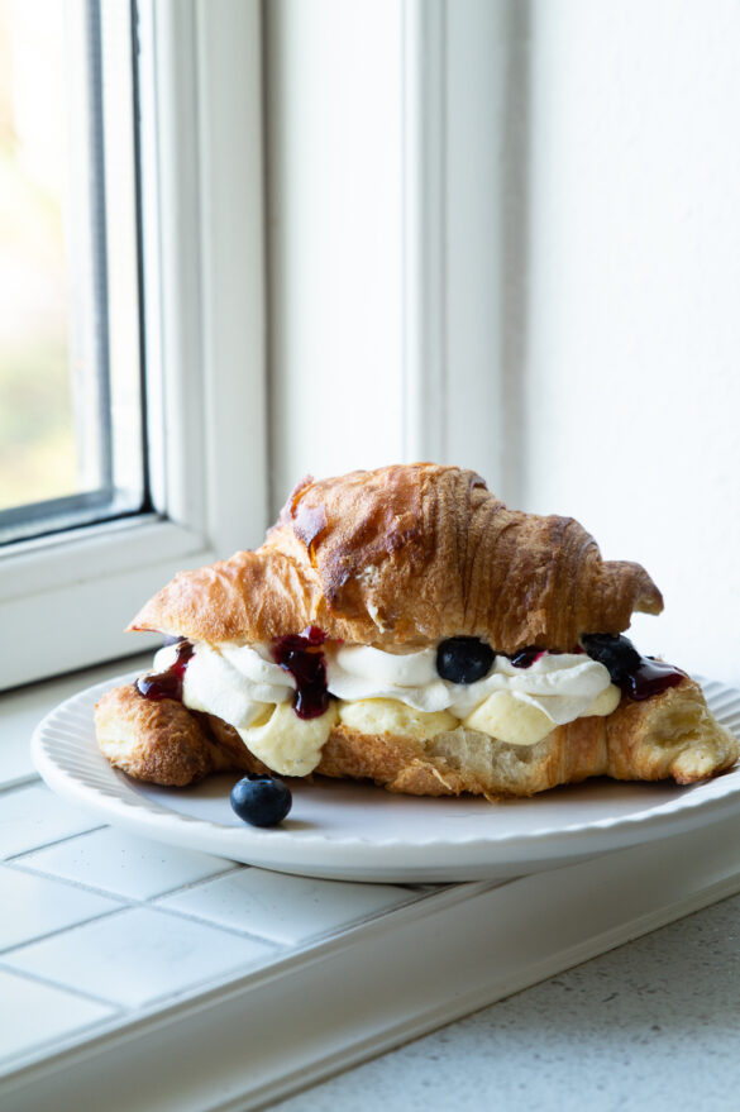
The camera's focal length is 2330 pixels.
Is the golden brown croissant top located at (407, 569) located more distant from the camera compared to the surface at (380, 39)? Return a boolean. False
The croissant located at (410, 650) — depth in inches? 22.1
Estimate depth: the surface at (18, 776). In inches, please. 24.5
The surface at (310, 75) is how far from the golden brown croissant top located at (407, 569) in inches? 9.3
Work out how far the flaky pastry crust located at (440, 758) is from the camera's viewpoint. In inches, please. 22.2
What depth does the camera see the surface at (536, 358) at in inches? 28.4
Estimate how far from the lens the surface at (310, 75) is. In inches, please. 28.8
